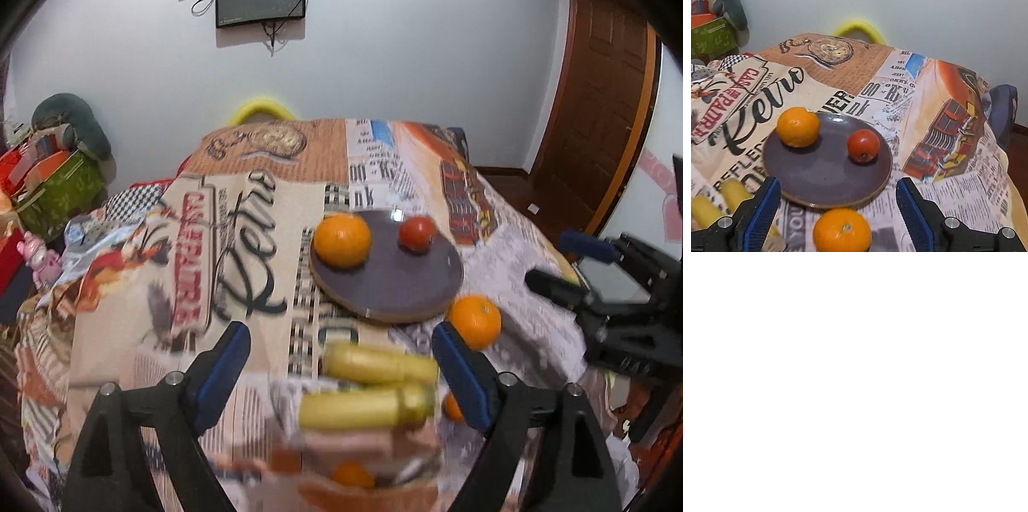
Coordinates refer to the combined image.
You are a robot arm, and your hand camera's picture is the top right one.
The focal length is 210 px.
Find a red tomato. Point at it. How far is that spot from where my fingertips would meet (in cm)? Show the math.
Where the fingertips would meet: at (838, 187), depth ≈ 12.9 cm
Red tomato: at (862, 146), depth ≈ 29.3 cm
Forward = object depth - fingertip depth = 29.3 - 12.9 = 16.4 cm
Right of the fingertips ≈ 3.5 cm
Down from the fingertips ≈ -1.3 cm
Total distance = √(forward² + right² + down²) = √(16.4² + 3.5² + (-1.3)²) = 16.8 cm
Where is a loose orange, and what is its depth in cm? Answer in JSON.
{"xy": [842, 235], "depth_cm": 19.2}
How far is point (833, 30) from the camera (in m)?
1.296
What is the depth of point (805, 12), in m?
1.255
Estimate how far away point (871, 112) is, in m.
0.412
